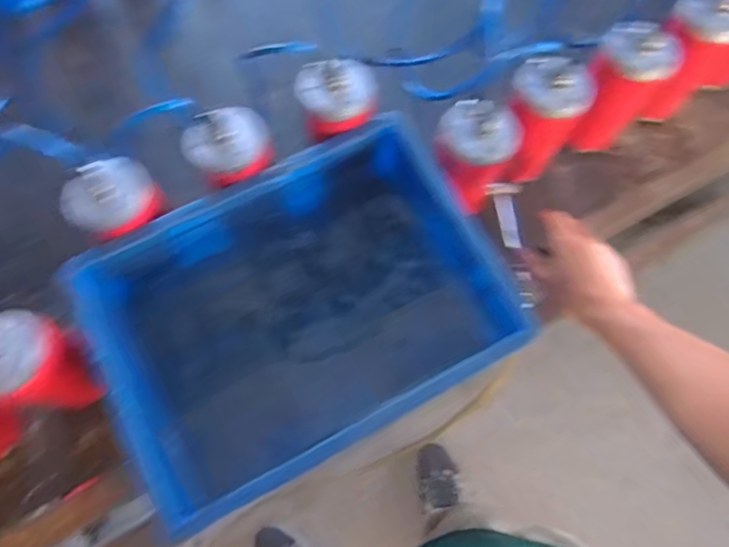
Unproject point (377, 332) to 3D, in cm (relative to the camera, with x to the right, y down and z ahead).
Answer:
(1.5, 6.9, 62.0)

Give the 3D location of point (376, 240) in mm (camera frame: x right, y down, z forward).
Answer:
(14, -39, 609)

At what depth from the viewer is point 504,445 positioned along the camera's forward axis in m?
1.327

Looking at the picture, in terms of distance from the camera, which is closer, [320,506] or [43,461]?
[43,461]

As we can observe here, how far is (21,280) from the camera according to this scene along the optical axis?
0.697 metres

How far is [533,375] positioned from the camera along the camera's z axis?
1.320 m

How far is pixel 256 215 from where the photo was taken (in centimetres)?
60.3

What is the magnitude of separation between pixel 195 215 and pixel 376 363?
26.7cm

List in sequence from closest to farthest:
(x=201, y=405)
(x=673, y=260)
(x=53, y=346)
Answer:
(x=53, y=346), (x=201, y=405), (x=673, y=260)

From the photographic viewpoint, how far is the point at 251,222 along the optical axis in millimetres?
603

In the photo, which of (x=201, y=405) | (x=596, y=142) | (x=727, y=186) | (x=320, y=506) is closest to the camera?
(x=201, y=405)

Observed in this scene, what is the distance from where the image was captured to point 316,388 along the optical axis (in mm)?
617

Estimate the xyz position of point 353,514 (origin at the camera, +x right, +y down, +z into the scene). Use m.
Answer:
(-0.026, 0.573, 1.250)

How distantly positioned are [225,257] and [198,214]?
0.057m

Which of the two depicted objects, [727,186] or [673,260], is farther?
[673,260]

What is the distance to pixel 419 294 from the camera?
606 millimetres

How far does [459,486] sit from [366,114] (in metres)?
0.991

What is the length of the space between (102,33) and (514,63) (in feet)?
1.979

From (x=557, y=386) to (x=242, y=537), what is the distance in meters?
0.850

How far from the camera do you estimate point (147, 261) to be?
22.13 inches

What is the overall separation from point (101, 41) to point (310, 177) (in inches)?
17.34

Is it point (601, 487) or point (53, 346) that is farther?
point (601, 487)

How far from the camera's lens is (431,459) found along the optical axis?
131.7 centimetres
